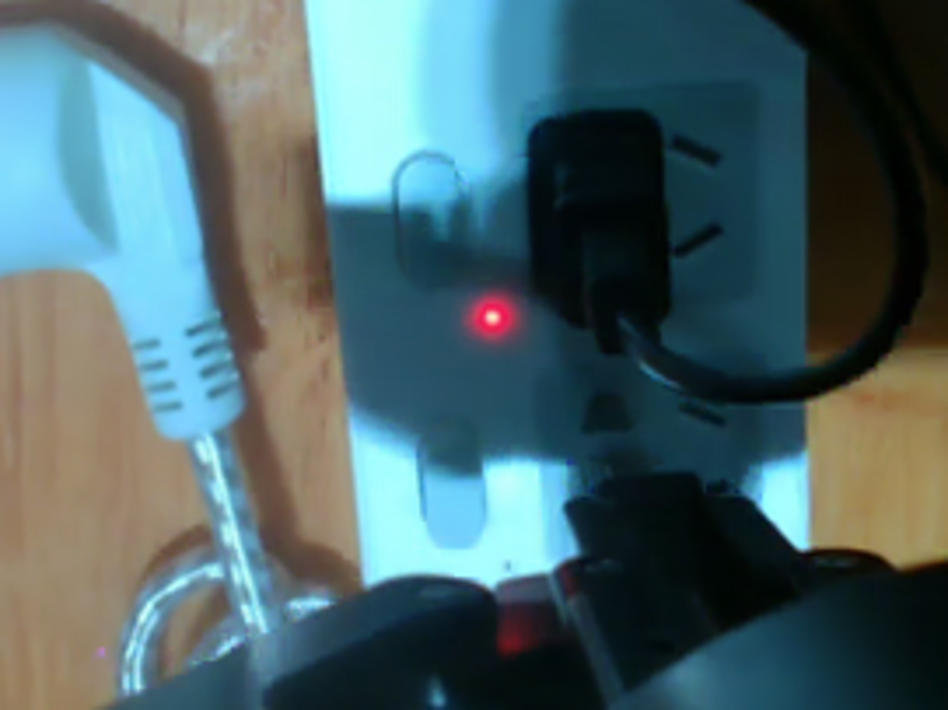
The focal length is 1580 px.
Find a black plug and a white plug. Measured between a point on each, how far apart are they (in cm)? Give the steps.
Black plug: at (592, 148), depth ≈ 21.8 cm
White plug: at (64, 134), depth ≈ 22.2 cm
Difference across the image ≈ 7.4 cm
Depth difference = 22.2 - 21.8 = 0.4 cm
Distance = √(difference across the image² + depth difference²) = √(7.4² + 0.4²) = 7.4 cm
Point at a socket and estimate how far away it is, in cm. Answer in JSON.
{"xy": [498, 19], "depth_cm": 21.8}
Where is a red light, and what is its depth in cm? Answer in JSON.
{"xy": [491, 313], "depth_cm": 23.2}
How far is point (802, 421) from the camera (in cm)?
23.9
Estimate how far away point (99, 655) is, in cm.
28.5
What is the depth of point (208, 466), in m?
0.248
